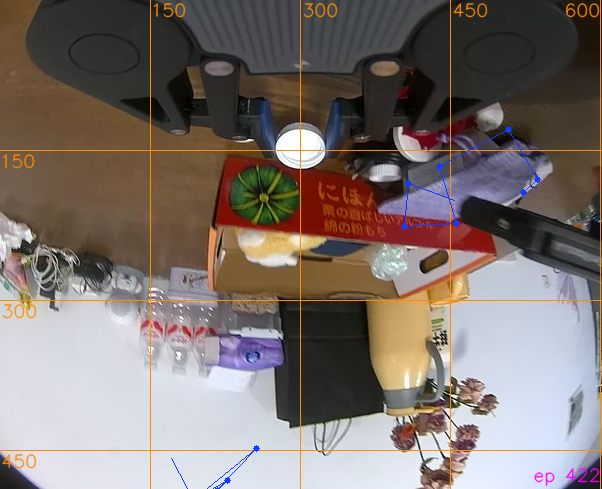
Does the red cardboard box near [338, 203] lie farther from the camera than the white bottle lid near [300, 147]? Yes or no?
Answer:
yes
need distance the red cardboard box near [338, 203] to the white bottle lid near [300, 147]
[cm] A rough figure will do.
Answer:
10cm
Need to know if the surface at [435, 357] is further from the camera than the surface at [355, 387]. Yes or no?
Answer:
no
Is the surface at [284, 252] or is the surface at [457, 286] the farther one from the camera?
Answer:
the surface at [457, 286]
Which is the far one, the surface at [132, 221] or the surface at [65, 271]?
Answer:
the surface at [65, 271]
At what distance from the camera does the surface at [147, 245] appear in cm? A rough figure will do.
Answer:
43cm
